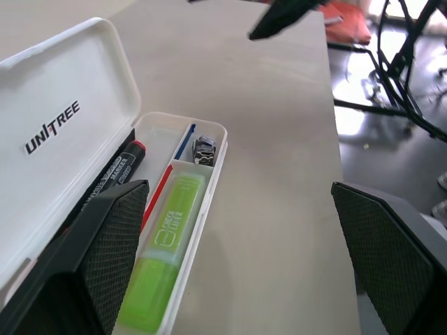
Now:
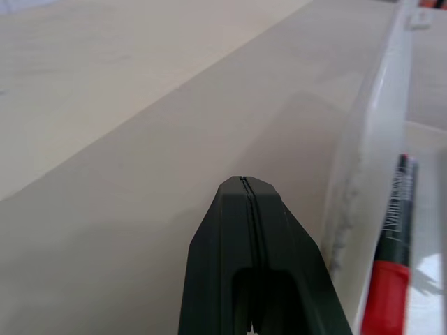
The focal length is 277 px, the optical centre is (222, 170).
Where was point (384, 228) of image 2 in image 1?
[88, 205]
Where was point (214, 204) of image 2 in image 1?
on the gripper
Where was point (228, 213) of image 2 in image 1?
on the gripper
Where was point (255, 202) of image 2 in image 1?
on the gripper
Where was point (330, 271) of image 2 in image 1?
on the gripper
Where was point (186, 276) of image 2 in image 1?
on the gripper
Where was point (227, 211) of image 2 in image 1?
on the gripper
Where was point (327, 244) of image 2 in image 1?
on the gripper
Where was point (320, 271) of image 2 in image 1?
on the gripper
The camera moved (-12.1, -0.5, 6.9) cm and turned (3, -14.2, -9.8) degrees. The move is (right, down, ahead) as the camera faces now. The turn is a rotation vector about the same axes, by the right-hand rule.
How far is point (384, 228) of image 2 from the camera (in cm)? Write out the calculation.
Match in image 1: (88, 205)
Lens distortion: small
Corrected for the turn = (88, 205) rotated by (-3, 14.2, 9.8) degrees = (160, 200)
Parallax in x = 160 − 384 = -224 px
Pixels from centre = 160 − 222 = -62 px
Depth = (focal length × move right − pixels from centre × move ahead) / parallax = (277 × (-12.1) − (-62) × 6.9) / (-224) = (-3351.7 − (-427.8)) / (-224) = -2923.9 / (-224) = 13.1 cm
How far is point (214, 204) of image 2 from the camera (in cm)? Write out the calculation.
Match in image 1: it moves with the camera, so can't triangulate
Depth ≈ 7.4 cm
